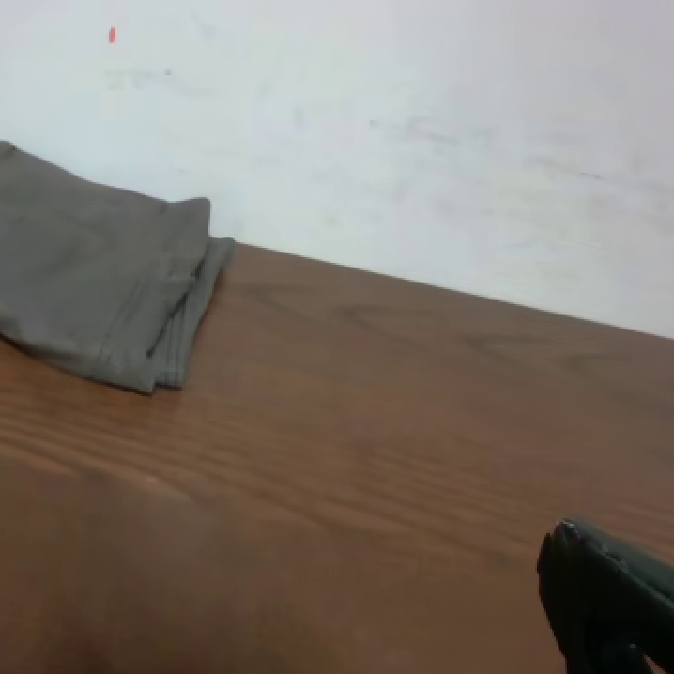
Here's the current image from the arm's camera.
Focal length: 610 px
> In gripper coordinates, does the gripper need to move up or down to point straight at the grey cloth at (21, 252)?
Move down.
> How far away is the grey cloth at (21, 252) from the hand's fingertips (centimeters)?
About 38.3 centimeters straight-line.
